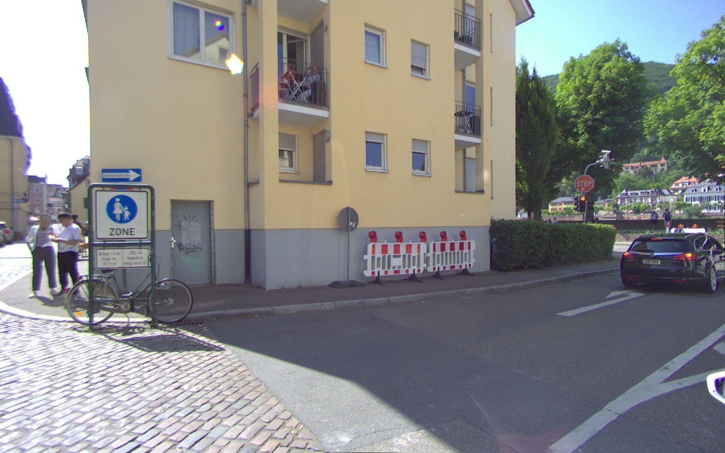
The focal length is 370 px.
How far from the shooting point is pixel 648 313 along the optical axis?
6705 millimetres

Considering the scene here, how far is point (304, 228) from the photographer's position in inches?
355

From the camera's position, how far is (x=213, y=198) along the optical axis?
29.7 feet

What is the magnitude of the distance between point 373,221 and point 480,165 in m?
4.76

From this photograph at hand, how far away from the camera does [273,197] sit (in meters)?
8.58

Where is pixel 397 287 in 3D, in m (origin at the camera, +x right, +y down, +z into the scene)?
(0.84, 1.43, 9.54)

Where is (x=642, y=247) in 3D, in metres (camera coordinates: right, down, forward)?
(6.96, 0.44, 9.33)

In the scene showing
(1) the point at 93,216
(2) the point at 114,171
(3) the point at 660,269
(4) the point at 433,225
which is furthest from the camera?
(4) the point at 433,225

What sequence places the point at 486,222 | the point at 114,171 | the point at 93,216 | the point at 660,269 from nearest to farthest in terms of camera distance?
1. the point at 93,216
2. the point at 114,171
3. the point at 660,269
4. the point at 486,222

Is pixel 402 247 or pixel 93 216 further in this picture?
pixel 402 247

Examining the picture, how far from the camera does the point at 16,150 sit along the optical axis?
1381 inches

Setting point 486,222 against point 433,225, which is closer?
point 433,225

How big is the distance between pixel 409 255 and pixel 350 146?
133 inches

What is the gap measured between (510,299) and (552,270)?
17.3 ft

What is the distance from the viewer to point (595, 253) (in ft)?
55.9

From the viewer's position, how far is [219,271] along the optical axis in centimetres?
918

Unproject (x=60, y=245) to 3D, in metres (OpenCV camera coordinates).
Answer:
(-6.11, 0.31, 7.47)

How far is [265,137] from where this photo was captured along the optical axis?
8458 millimetres

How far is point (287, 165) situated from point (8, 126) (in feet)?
132

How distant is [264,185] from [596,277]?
10.4 meters

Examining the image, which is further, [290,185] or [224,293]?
[290,185]

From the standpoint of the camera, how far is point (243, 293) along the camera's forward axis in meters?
8.04

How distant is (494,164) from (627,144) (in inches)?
1024
